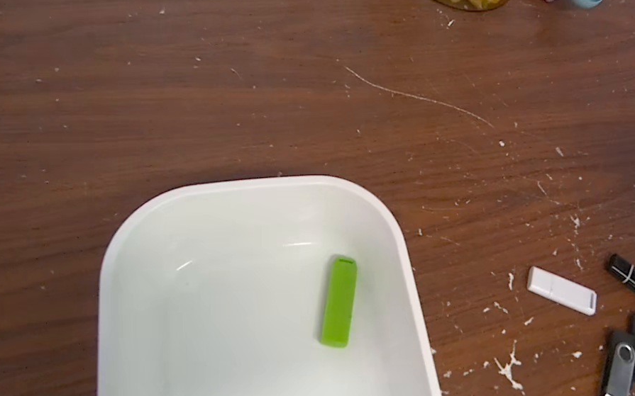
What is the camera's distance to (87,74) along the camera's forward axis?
387 millimetres

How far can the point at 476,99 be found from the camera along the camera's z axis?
42.5 centimetres

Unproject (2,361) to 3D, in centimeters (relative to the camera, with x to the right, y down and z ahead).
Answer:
(-17.6, 8.7, 30.4)

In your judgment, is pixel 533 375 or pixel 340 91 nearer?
pixel 533 375

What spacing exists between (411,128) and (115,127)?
22.8 cm

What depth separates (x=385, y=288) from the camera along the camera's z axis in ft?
0.999

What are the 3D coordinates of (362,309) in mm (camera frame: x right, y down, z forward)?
(33, 73, 330)

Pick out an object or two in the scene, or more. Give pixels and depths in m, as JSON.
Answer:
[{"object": "storage box", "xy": [122, 338], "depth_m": 0.280}, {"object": "worktop", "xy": [5, 79], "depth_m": 0.378}, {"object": "white flash drive", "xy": [562, 292], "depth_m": 0.350}, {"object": "green flash drive", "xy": [338, 299], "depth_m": 0.327}]

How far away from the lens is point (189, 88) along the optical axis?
1.290ft

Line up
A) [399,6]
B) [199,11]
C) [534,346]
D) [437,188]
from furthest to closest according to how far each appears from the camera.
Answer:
[399,6]
[199,11]
[437,188]
[534,346]

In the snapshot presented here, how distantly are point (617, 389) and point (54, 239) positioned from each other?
0.401 metres

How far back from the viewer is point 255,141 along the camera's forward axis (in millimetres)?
380

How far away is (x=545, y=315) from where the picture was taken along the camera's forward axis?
0.348 metres

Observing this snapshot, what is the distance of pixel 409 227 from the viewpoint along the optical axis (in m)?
0.366

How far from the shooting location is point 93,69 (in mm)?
390

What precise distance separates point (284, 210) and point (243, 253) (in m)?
0.044

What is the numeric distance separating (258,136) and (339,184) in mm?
107

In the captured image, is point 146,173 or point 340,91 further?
point 340,91
